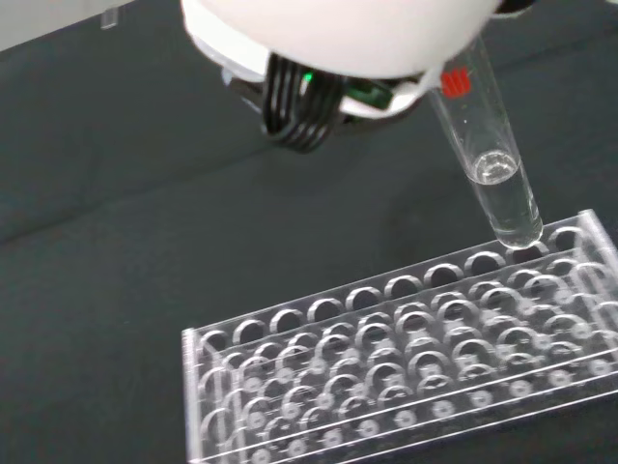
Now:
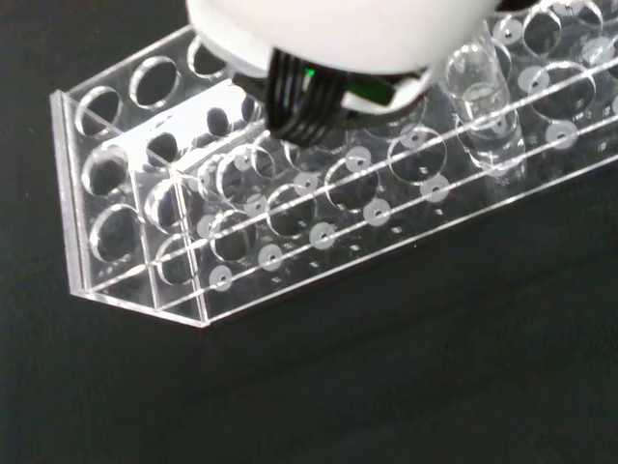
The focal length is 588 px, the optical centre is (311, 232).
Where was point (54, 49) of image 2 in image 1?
[154, 266]
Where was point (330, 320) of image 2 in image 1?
out of view
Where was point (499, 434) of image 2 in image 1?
out of view
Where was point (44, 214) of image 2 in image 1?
[132, 387]
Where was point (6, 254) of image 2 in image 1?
[97, 413]
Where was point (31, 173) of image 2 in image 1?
[125, 354]
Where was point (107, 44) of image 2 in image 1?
[194, 272]
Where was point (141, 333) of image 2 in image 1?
out of view
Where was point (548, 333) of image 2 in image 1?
out of view
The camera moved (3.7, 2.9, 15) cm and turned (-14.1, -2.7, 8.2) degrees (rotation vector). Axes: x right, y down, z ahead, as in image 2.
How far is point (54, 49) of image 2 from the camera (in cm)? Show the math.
Same point in image 1: (154, 266)
Lens distortion: small
Without the rotation = (154, 266) rotated by (14.1, 2.7, -8.2) degrees = (178, 141)
Disparity in x = 178 - 54 = 124 px
Pixels from centre = 178 - 311 = -133 px
Depth = (focal length * move right - pixels from centre * move ahead) / disparity = (588 * 3.7 - (-133) * 15) / 124 = (2175.6 - (-1995)) / 124 = 4170.6 / 124 = 33.6 cm
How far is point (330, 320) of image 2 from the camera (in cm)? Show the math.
Same point in image 1: out of view, so can't triangulate
Depth by eye ≈ 23.0 cm
